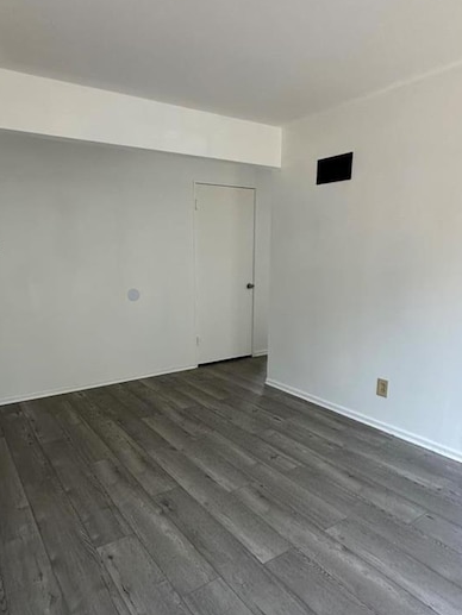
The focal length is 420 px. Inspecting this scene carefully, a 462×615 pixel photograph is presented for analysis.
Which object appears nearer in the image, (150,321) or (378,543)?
(378,543)

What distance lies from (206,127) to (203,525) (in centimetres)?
275

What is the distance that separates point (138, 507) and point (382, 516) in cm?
126

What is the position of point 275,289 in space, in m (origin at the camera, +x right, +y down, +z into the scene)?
(0.41, -0.15, 3.95)

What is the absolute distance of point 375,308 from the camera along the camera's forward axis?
10.1 feet

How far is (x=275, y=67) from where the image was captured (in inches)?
97.1

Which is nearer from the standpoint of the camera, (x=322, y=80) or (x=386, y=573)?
(x=386, y=573)

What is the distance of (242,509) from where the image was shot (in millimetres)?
2131

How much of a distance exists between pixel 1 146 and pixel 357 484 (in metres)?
3.61

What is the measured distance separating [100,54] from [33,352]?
251cm

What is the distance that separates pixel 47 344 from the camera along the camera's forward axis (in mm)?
3752

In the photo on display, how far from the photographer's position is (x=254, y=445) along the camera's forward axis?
9.32 feet

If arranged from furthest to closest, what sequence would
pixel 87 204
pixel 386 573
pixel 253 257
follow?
pixel 253 257
pixel 87 204
pixel 386 573

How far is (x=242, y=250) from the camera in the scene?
4979 mm

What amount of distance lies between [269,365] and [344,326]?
103 cm

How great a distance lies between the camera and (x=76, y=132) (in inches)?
105

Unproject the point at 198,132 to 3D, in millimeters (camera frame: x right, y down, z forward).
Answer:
(-254, -1290, 3228)

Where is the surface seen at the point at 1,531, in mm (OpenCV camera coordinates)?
(-1122, 1098, 1924)

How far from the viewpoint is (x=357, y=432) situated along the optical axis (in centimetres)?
305

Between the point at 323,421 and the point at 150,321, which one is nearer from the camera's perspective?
the point at 323,421

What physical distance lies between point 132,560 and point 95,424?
1.55 metres

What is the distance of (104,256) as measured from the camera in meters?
3.95

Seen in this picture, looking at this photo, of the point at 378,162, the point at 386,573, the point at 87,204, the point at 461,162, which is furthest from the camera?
the point at 87,204
